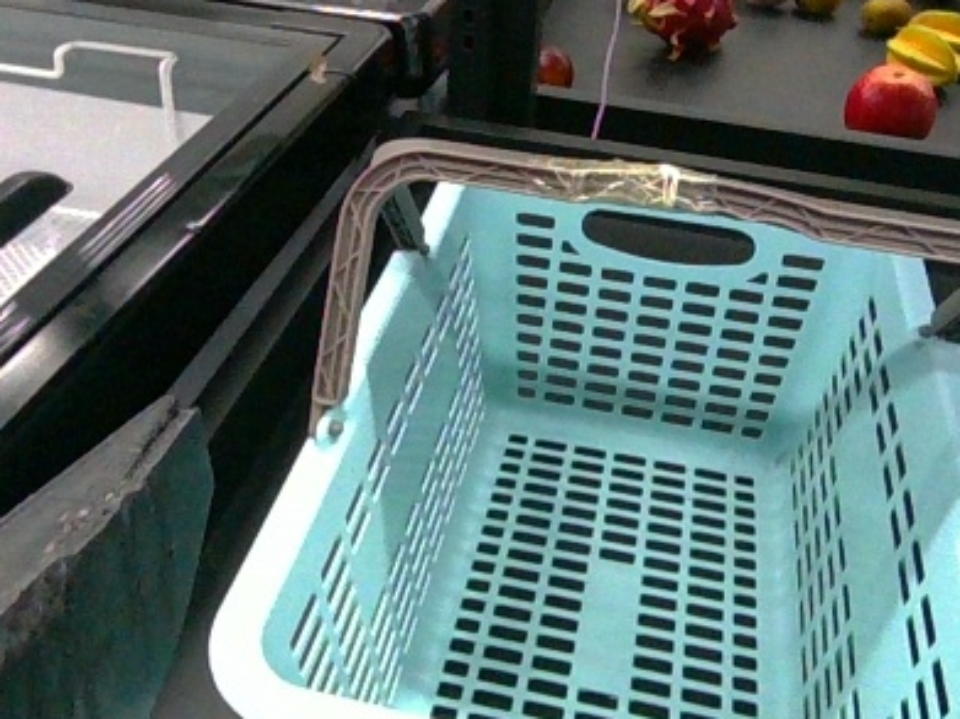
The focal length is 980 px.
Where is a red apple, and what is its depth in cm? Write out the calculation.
Pixel: (894, 99)
Opposite edges: (849, 93), (936, 106)
Size in the image = sqrt((936 - 849)^2 + (106 - 93)^2) = 88 px
True size ≈ 9.4 cm
Depth = focal length * true size / size in the image = 980 * 9.4 / 88 = 104.7 cm
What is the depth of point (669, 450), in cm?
69.2
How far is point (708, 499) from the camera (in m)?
0.66
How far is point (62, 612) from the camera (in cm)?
7.2
